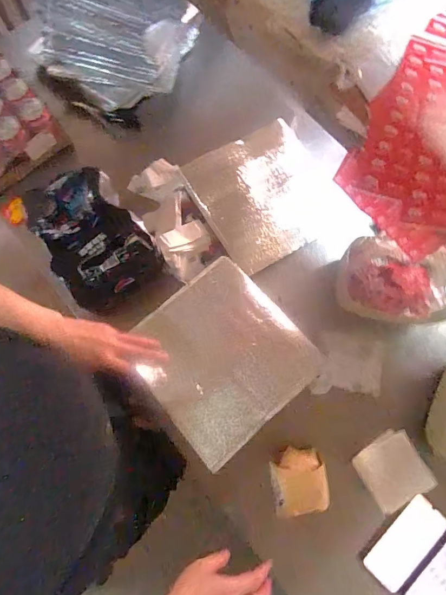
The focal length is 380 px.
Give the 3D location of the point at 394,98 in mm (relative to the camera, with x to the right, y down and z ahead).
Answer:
(194, -227, 442)

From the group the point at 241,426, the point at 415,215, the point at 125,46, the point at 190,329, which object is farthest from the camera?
the point at 125,46

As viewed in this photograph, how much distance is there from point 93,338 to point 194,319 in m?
0.196

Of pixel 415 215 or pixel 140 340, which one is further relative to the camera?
pixel 140 340

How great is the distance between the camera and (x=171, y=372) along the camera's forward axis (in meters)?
0.689

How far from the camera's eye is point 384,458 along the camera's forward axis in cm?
73.0

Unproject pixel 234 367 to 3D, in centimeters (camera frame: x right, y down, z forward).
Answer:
(1.8, 12.7, 70.6)

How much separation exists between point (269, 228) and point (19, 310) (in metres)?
0.511

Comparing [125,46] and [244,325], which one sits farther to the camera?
[125,46]

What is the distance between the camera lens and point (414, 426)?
0.744 m

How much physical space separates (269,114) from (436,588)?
3.267ft

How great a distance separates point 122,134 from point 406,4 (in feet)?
2.132

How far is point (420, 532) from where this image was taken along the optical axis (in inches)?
28.35

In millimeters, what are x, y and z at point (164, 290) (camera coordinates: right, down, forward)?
(-126, -16, 787)

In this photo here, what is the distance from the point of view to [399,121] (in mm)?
440

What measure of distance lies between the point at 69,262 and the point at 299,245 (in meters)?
0.473

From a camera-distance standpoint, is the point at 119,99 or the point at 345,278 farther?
the point at 119,99

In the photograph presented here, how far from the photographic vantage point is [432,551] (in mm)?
724

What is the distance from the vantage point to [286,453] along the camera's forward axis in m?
0.717

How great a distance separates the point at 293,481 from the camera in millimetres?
694

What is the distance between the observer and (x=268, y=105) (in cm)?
90.2

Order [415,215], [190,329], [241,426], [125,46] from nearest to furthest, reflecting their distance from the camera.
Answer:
[415,215] < [241,426] < [190,329] < [125,46]

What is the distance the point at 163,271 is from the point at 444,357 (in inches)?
22.68
